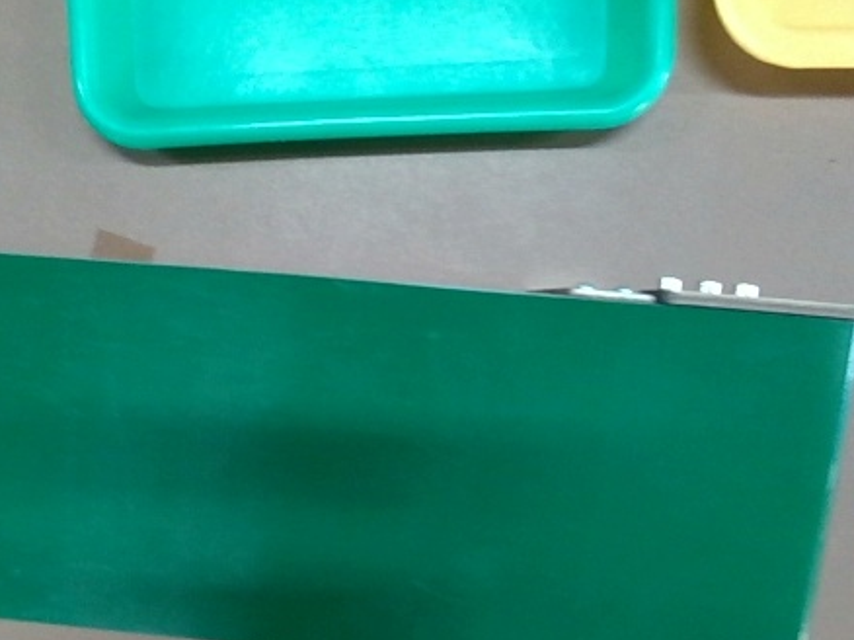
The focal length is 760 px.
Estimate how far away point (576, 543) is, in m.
0.29
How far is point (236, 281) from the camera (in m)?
0.28
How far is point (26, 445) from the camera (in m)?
0.30
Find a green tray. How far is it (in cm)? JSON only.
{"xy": [211, 36], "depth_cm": 33.8}
